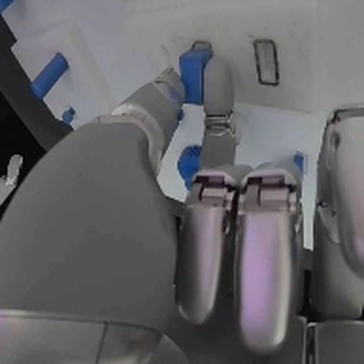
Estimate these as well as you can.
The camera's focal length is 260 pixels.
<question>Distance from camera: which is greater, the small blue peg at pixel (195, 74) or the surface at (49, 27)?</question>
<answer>surface at (49, 27)</answer>
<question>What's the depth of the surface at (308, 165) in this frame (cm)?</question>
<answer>16.2</answer>
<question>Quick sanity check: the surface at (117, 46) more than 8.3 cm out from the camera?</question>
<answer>Yes</answer>
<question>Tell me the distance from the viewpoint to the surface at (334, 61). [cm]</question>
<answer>10.5</answer>
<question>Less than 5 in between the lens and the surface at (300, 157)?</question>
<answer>No</answer>
